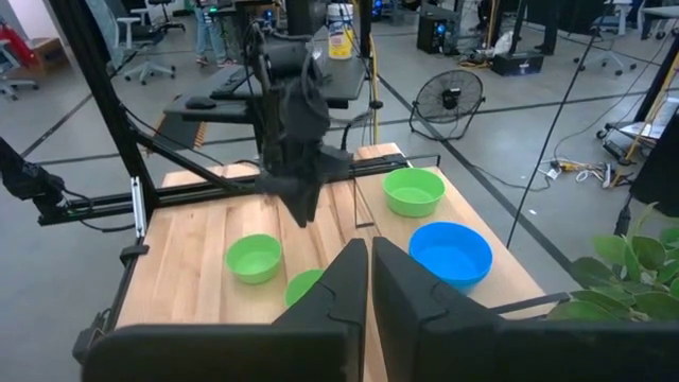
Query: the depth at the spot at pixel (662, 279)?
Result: Approximately 25 cm
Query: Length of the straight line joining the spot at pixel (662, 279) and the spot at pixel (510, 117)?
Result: Approximately 337 cm
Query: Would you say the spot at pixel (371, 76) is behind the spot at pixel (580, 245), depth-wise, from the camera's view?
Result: No
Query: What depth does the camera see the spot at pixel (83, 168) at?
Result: Approximately 268 cm
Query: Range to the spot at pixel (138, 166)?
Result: Approximately 85 cm
